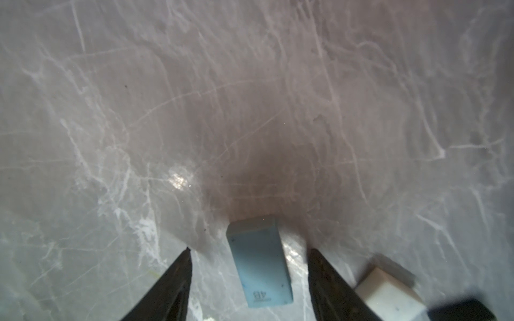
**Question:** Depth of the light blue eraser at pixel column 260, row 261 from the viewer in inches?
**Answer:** 3.5 inches

